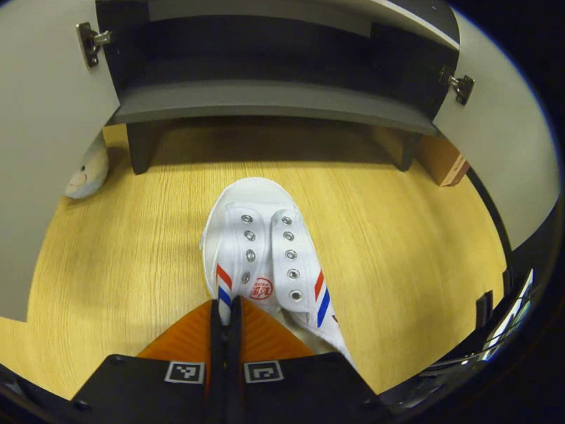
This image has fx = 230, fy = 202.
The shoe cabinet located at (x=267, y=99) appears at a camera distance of 22 centimeters.
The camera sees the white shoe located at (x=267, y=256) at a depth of 16 centimeters.
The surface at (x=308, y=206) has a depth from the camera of 29 centimeters.
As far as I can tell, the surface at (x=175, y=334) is 9 centimeters from the camera.
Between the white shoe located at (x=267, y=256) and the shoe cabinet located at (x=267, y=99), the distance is 19 centimeters.
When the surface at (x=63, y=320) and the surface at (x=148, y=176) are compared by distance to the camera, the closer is the surface at (x=63, y=320).
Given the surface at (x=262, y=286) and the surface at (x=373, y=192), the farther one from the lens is the surface at (x=373, y=192).
